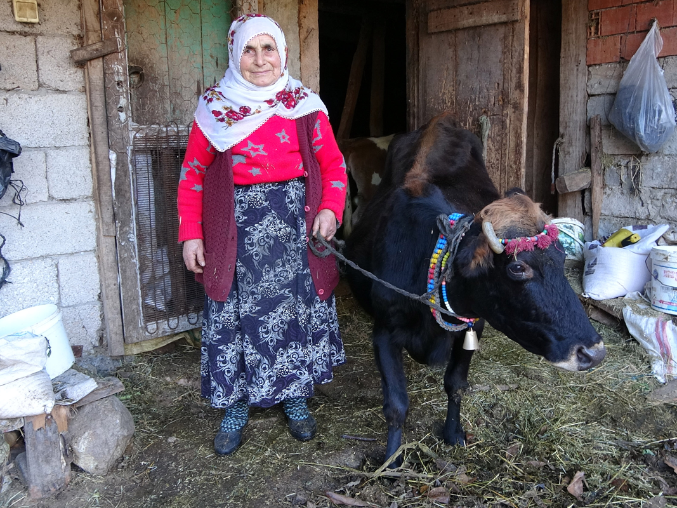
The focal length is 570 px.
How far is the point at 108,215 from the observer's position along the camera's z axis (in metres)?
3.26

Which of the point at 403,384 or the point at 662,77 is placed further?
the point at 662,77

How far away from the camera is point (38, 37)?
2.92m

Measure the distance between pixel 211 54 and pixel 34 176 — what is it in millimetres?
1345

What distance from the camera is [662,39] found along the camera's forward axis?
4.11 metres

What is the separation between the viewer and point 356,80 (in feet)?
23.0

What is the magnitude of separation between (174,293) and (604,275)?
9.53 ft

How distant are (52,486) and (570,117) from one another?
4443 millimetres

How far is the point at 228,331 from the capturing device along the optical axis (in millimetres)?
2627

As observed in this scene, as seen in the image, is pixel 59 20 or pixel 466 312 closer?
pixel 466 312

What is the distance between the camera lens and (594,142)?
181 inches

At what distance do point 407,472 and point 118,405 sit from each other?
1377 millimetres

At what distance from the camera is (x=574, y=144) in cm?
479

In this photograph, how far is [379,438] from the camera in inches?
112

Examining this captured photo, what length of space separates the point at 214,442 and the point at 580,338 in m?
1.76

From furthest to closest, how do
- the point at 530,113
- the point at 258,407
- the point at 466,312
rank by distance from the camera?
1. the point at 530,113
2. the point at 258,407
3. the point at 466,312

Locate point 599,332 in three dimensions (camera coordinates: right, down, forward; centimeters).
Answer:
(182, 55, 405)

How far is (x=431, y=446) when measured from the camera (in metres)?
2.74

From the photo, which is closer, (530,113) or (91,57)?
(91,57)

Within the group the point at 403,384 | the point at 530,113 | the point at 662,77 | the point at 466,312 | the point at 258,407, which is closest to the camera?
the point at 466,312

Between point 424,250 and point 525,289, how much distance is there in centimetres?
56

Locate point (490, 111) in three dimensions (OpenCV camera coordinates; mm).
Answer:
(1138, -1071, 4350)

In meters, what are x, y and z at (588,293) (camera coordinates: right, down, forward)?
(1.73, 0.28, 4.03)
